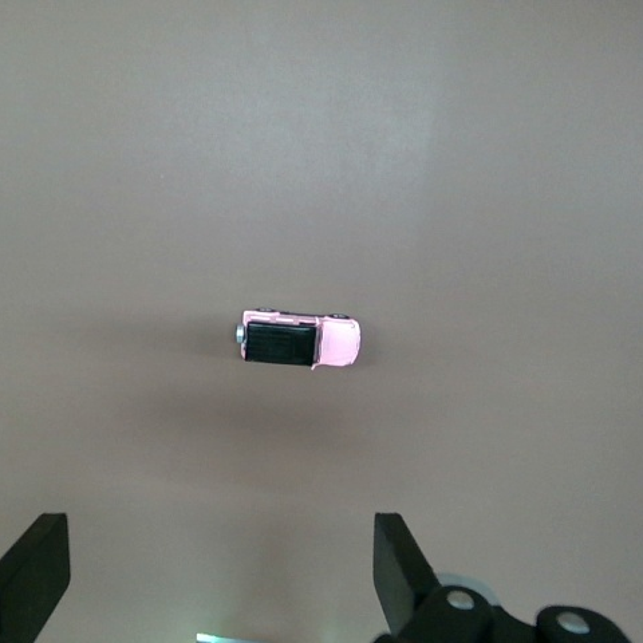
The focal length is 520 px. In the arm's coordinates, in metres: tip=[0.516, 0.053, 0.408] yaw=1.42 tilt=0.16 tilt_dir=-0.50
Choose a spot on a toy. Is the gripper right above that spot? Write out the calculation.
Toy: at (271, 335)
Spot straight below the gripper: (266, 294)
Gap right in the image ≈ 0.005 m
Gap up in the image ≈ -0.037 m
Image right, in the arm's axes = (cos(yaw), sin(yaw)) = (cos(1.42), sin(1.42)) = (0.150, 0.989)
Image up, in the arm's axes = (-sin(yaw), cos(yaw)) = (-0.989, 0.150)
Move = gap right * image right + gap up * image up = 0.005 * (0.150, 0.989) + (-0.037) * (-0.989, 0.150) = (0.037, -0.001) m
Goal = tip + move = (0.516, 0.053) + (0.037, -0.001) = (0.553, 0.052) m
Length of the move = sqrt(0.037^2 + (-0.001)^2) = 0.037 m
Lined up (within 0.02 m)? 0.037 >= 0.02, so no
